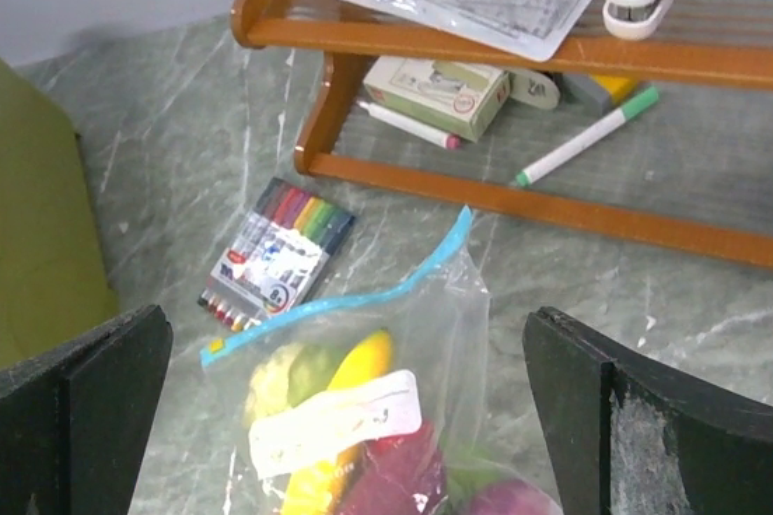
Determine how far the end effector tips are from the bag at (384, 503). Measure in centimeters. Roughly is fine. The distance separating the bag at (384, 503) from the fingertips is 22 centimeters.
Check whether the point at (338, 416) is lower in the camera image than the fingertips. Yes.
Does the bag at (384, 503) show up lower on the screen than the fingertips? Yes.
